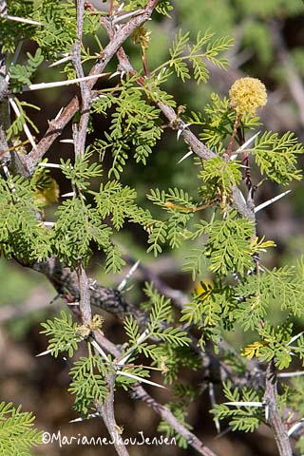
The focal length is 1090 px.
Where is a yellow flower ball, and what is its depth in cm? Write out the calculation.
Position in the image: (247, 96)
Edges: (235, 109), (260, 82)
Size in pixels = sqrt((260 - 235)^2 + (109 - 82)^2) = 37 px
Actual size ≈ 1.0 cm
Depth = focal length * actual size / size in pixels = 1090 * 1.0 / 37 = 29.5 cm
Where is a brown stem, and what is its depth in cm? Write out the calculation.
Position in the image: (233, 137)
Edges: (227, 159), (238, 115)
Size in pixels = sqrt((238 - 227)^2 + (159 - 115)^2) = 45 px
Actual size ≈ 1.3 cm
Depth = focal length * actual size / size in pixels = 1090 * 1.3 / 45 = 31.5 cm
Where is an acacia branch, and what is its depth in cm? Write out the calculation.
Position in the image: (182, 127)
Edges: (101, 17), (255, 220)
Size in pixels = sqrt((255 - 101)^2 + (220 - 17)^2) = 255 px
Actual size ≈ 7.2 cm
Depth = focal length * actual size / size in pixels = 1090 * 7.2 / 255 = 30.8 cm
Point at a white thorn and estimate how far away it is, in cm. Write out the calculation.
Position in the image: (62, 83)
Edges: (24, 89), (108, 73)
Size in pixels = sqrt((108 - 24)^2 + (89 - 73)^2) = 86 px
Actual size ≈ 2.2 cm
Depth = focal length * actual size / size in pixels = 1090 * 2.2 / 86 = 27.9 cm
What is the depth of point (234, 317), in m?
0.314
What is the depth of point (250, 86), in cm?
29.5
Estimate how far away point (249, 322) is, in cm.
30.7
